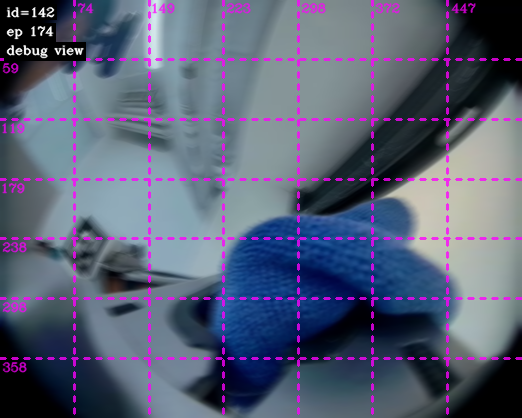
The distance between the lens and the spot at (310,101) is 20.9 centimeters.
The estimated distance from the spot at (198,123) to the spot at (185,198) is 118.4 centimeters.
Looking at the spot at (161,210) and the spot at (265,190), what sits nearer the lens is the spot at (265,190).
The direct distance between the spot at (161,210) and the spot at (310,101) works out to 172.2 centimeters.
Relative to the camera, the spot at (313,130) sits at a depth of 26.7 centimeters.
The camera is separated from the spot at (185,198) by 142.4 centimeters.
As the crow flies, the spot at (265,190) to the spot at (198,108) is 47.5 centimeters.
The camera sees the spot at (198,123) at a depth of 48.6 centimeters.
